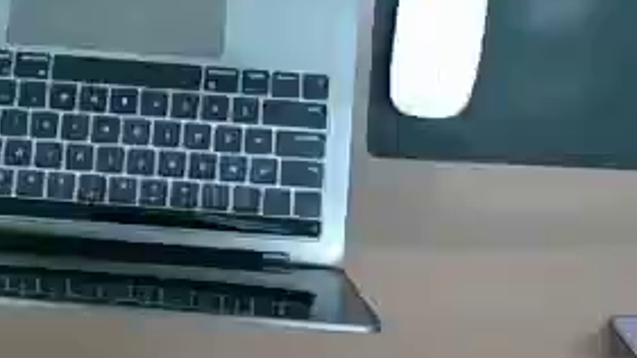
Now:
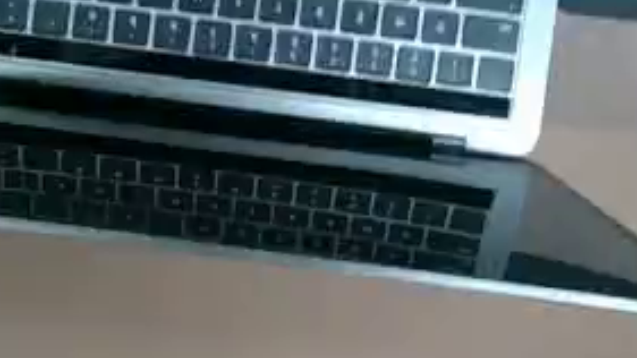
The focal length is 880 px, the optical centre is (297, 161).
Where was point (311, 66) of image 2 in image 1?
[167, 205]
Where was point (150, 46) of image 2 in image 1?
[45, 196]
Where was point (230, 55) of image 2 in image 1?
[105, 200]
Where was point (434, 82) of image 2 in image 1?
[261, 212]
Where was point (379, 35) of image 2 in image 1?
[218, 179]
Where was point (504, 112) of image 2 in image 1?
[316, 232]
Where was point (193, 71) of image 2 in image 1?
[78, 214]
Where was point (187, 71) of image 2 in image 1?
[73, 214]
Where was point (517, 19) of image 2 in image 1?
[322, 162]
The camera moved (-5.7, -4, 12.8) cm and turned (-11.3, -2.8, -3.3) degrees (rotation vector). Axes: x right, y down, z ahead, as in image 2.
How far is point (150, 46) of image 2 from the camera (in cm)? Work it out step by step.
Same point in image 1: (45, 196)
Lens distortion: small
With the camera's turn undone = (45, 196) rotated by (11.3, 2.8, 3.3) degrees = (91, 9)
Disparity in x = 91 - 150 = -59 px
Pixels from centre = 91 - 297 = -206 px
Depth = (focal length * move right - pixels from centre * move ahead) / disparity = (880 * (-5.7) - (-206) * 12.8) / (-59) = (-5016 - (-2636.8)) / (-59) = -2379.2 / (-59) = 40.3 cm
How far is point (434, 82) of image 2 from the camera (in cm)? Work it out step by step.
Same point in image 1: (261, 212)
Lens distortion: small
With the camera's turn undone = (261, 212) rotated by (11.3, 2.8, 3.3) degrees = (306, 37)
Disparity in x = 306 - 434 = -128 px
Pixels from centre = 306 - 297 = 9 px
Depth = (focal length * move right - pixels from centre * move ahead) / disparity = (880 * (-5.7) - 9 * 12.8) / (-128) = (-5016 - 115.2) / (-128) = -5131.2 / (-128) = 40.1 cm
